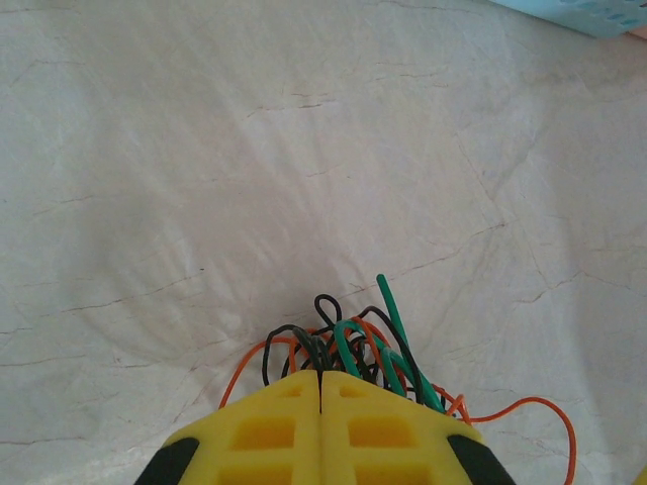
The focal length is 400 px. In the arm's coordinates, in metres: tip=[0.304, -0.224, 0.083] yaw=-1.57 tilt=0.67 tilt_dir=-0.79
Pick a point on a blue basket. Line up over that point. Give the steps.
Blue basket: pixel (601, 17)
Going straight down, the gripper lands at: (235, 338)
Gap right in the image ≈ 0.198 m
Gap up in the image ≈ 0.158 m
Image right, in the arm's axes = (cos(yaw), sin(yaw)) = (cos(-1.57), sin(-1.57)) = (0.001, -1.000)
Image up, in the arm's axes = (-sin(yaw), cos(yaw)) = (1.000, 0.001)
Move = gap right · image right + gap up · image up = 0.198 · (0.001, -1.000) + 0.158 · (1.000, 0.001) = (0.158, -0.198) m
Goal = tip + move = (0.304, -0.224) + (0.158, -0.198) = (0.462, -0.422) m
Distance to move = √(0.158² + (-0.198)²) = 0.253 m
Already lined up (within 0.02 m)? 0.253 ≥ 0.02, so no
